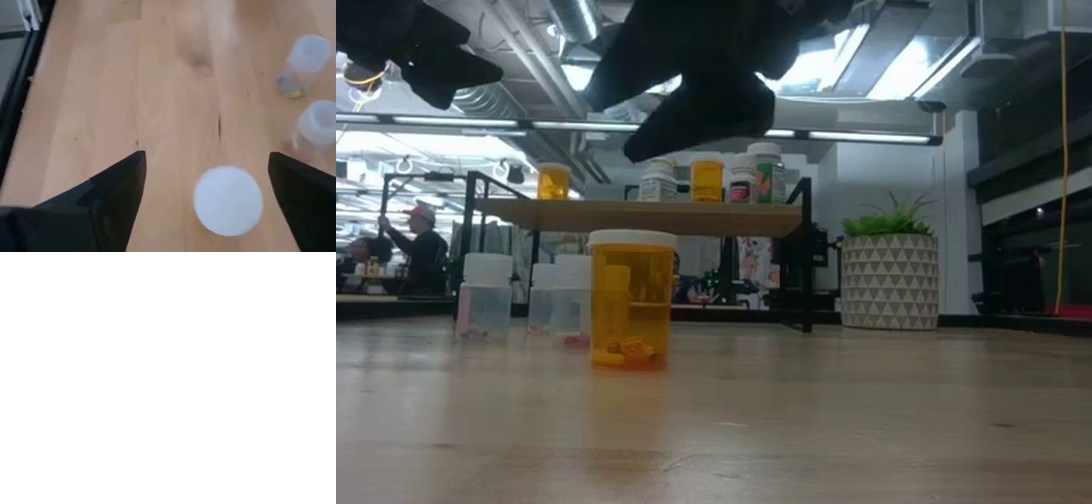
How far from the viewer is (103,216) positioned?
68 millimetres

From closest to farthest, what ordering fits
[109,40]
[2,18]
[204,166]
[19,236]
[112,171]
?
[19,236] → [112,171] → [204,166] → [109,40] → [2,18]

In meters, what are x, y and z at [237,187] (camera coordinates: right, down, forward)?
(0.046, 0.040, 0.146)

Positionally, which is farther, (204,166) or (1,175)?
(1,175)

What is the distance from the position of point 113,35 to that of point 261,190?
0.904ft

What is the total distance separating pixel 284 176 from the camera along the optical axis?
0.09 m

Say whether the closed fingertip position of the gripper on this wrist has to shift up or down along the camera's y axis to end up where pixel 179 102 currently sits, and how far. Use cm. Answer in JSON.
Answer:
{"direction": "up", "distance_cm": 4.5}

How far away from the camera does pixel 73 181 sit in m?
0.24

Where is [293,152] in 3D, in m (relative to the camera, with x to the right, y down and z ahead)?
(0.123, 0.026, 0.212)

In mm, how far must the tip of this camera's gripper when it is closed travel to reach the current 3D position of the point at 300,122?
121

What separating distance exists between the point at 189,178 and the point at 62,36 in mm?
276

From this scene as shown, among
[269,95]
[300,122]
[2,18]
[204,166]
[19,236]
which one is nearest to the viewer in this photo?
[19,236]

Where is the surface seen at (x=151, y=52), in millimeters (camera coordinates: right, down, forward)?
(-21, -96, 299)

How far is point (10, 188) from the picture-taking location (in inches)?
9.58

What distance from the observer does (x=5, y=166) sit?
256mm

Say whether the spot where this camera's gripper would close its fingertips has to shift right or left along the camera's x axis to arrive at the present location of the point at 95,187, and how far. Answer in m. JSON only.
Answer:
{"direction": "left", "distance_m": 0.042}

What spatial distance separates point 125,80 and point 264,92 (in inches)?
6.56

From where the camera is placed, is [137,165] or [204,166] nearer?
[137,165]

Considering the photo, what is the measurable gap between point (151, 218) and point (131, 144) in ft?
0.26

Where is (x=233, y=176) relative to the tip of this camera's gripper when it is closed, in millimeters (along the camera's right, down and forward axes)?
(25, 15, 41)

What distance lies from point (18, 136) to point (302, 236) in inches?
11.55

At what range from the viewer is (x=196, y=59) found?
28.4 centimetres

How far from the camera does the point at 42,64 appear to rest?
1.042ft

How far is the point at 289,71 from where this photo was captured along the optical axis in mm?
218

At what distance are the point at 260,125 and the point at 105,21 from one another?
0.877 feet

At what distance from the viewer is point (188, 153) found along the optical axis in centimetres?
23.1
